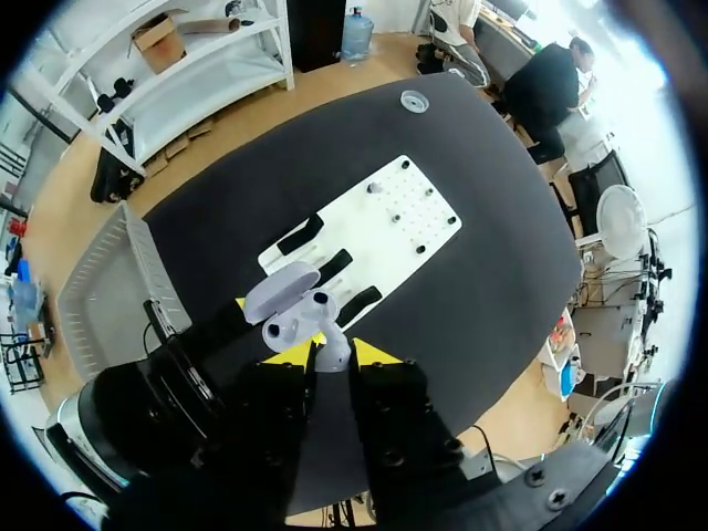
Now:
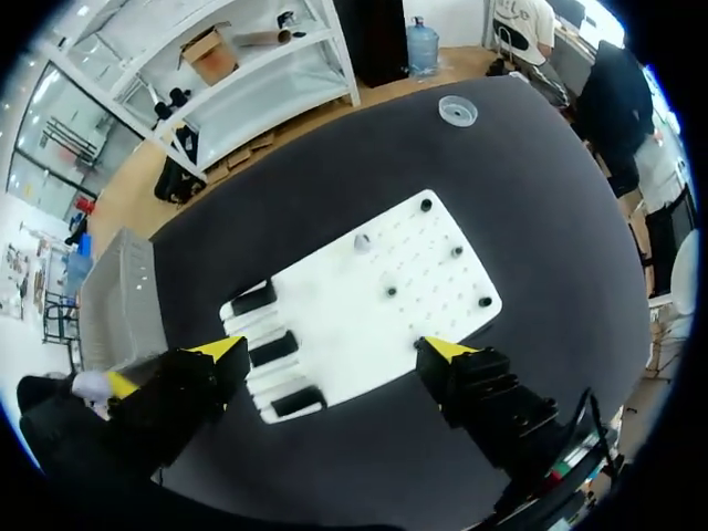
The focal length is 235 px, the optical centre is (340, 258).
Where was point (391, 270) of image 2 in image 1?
[391, 206]
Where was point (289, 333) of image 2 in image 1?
[342, 252]
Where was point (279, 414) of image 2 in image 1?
[342, 325]
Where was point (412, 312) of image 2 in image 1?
[410, 230]
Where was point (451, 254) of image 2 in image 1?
[426, 194]
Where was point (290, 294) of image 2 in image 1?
[325, 230]
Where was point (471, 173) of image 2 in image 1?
[428, 144]
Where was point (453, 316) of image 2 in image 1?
[434, 231]
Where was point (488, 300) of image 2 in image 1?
[453, 219]
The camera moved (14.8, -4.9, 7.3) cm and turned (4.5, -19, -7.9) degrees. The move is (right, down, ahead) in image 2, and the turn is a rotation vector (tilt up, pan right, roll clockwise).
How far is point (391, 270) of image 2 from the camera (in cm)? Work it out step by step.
Same point in image 1: (391, 206)
Lens distortion: small
With the camera's turn undone = (391, 206) rotated by (-4.5, 19, 7.9) degrees = (488, 233)
Parallax in x = 488 - 391 = 97 px
Pixels from centre = 488 - 340 = 148 px
Depth = (focal length × move right - pixels from centre × move ahead) / parallax = (235 × 14.8 - 148 × 7.3) / 97 = (3478 - 1080.4) / 97 = 2397.6 / 97 = 24.7 cm
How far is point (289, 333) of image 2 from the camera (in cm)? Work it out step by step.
Same point in image 1: (342, 252)
Lens distortion: small
With the camera's turn undone = (342, 252) rotated by (-4.5, 19, 7.9) degrees = (423, 277)
Parallax in x = 423 - 289 = 134 px
Pixels from centre = 423 - 340 = 83 px
Depth = (focal length × move right - pixels from centre × move ahead) / parallax = (235 × 14.8 - 83 × 7.3) / 134 = (3478 - 605.9) / 134 = 2872.1 / 134 = 21.4 cm
